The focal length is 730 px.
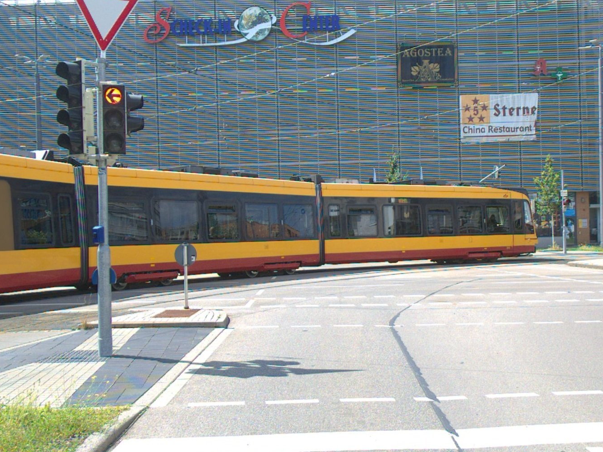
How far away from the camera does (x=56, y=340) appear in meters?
10.6

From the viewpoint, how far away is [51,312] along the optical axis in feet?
48.3

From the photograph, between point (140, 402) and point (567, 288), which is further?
point (567, 288)

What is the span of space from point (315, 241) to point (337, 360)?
744 inches

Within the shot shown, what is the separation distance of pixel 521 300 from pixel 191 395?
10215 mm

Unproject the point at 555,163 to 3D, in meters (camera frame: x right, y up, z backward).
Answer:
(22.45, 5.31, -63.37)

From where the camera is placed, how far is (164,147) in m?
65.8

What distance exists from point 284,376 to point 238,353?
1.58 meters

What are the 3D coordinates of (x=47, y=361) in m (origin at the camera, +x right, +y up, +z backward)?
(-3.00, -1.54, -8.77)

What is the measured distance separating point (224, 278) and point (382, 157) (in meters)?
41.0

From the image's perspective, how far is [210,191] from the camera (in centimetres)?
2350

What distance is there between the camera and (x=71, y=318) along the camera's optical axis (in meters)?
13.7

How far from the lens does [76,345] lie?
10138mm

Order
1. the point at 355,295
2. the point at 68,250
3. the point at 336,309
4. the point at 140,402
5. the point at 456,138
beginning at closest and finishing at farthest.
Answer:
the point at 140,402, the point at 336,309, the point at 355,295, the point at 68,250, the point at 456,138

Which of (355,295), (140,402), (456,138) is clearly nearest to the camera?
(140,402)

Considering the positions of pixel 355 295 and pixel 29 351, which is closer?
pixel 29 351

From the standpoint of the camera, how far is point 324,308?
1430cm

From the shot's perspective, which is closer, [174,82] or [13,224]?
[13,224]

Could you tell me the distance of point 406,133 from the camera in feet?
211

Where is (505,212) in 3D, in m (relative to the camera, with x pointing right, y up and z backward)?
(10.19, 0.65, -35.98)

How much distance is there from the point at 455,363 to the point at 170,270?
1524 centimetres

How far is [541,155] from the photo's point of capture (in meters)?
63.4

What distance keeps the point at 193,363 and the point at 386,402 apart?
9.72 feet
